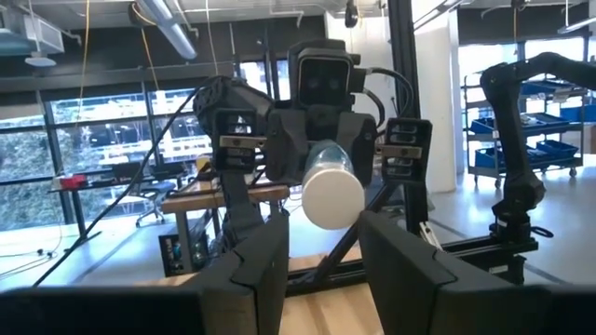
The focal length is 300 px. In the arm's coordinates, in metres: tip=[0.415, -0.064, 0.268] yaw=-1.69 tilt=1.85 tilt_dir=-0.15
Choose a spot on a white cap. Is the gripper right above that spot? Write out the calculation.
White cap: at (331, 187)
Spot straight below the gripper: (327, 222)
Gap right in the picture ≈ 0.003 m
Gap up in the picture ≈ 0.001 m
Picture right, in the arm's axes = (cos(yaw), sin(yaw)) = (cos(-1.69), sin(-1.69)) = (-0.119, -0.993)
Picture up, in the arm's axes = (-sin(yaw), cos(yaw)) = (0.993, -0.119)
Move = gap right × picture right + gap up × picture up = 0.003 × (-0.119, -0.993) + 0.001 × (0.993, -0.119) = (0.001, -0.003) m
Goal = tip + move = (0.415, -0.064) + (0.001, -0.003) = (0.416, -0.067) m
Distance to move = √(0.001² + (-0.003)²) = 0.003 m
Lined up (within 0.02 m)? 0.003 < 0.02, so yes
